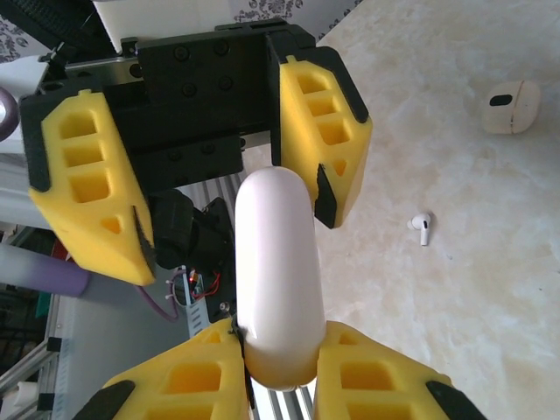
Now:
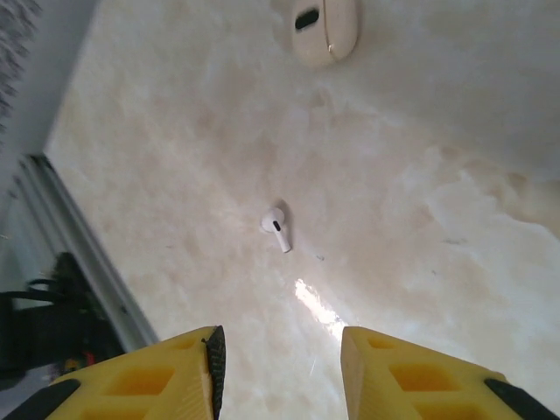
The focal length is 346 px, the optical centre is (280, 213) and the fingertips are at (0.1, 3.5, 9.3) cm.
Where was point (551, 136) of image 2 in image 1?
out of view
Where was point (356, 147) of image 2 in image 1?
[505, 192]
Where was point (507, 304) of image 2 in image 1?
out of view
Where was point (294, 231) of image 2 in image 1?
[434, 234]
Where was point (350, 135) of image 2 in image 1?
[503, 183]
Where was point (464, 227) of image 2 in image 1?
out of view
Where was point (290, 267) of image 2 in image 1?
[422, 257]
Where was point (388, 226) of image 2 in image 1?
[514, 250]
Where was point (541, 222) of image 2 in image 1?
out of view
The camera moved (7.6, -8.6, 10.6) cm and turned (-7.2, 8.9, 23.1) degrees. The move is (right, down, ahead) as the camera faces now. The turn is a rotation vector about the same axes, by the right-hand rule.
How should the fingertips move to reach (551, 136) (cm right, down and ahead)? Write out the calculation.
In image 1: out of view, so can't triangulate
Depth by eye ≈ 16.7 cm
Right of the camera ≈ 13.3 cm
Down from the camera ≈ -3.8 cm
From the fingertips = (right, down, depth) − fingertips = (13.3, -3.8, 16.7) − (0.1, 3.5, 9.3) = (13.2, -7.3, 7.4) cm
Would the fingertips close on that exact spot? no
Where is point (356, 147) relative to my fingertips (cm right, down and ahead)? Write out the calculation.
In image 1: (505, 192)
Lens distortion: small
Without the rotation = (505, 192) rotated by (7.2, -8.9, -23.1) degrees = (409, 80)
Disparity in y = 80 − 147 = -67 px
Pixels from centre = 80 − 213 = -133 px
Depth = (focal length × move down − pixels from centre × move ahead) / disparity = (346 × (-8.6) − (-133) × 10.6) / (-67) = (-2975.6 − (-1409.8)) / (-67) = -1565.8 / (-67) = 23.4 cm
Right of the camera = (x − centre x) × depth / focal length = (356 − 280) × 23.4 / 346 = 5.1 cm
Down from the camera = (y − centre y) × depth / focal length = (147 − 213) × 23.4 / 346 = -4.5 cm
From the fingertips = (right, down, depth) − fingertips = (5.1, -4.5, 23.4) − (0.1, 3.5, 9.3) = (5.0, -8.0, 14.1) cm
Would the fingertips close on that exact spot? no
